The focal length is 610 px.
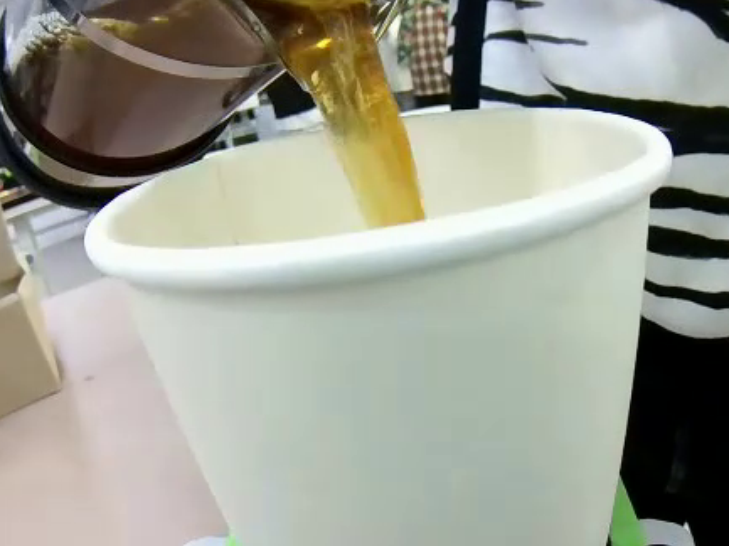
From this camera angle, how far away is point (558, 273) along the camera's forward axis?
0.06 meters

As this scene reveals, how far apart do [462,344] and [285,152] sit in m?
0.08

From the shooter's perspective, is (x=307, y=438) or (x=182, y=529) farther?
(x=182, y=529)

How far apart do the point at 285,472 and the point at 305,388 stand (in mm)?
14

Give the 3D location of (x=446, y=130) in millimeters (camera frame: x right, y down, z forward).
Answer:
(18, -31, 130)

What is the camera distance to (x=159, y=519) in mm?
301

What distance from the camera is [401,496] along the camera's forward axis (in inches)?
2.79

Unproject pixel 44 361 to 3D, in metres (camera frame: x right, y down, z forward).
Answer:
(-0.269, 0.069, 0.463)

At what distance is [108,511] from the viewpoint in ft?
1.03

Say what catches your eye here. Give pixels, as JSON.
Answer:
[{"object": "drink", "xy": [366, 139]}]

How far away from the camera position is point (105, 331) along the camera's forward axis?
589mm

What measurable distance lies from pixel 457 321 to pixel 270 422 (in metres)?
0.02

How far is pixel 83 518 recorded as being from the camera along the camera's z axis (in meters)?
0.31

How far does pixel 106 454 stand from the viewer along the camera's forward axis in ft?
1.22

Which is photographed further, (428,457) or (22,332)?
(22,332)

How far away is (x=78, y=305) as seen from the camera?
0.69 m

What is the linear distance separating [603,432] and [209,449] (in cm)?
5.4
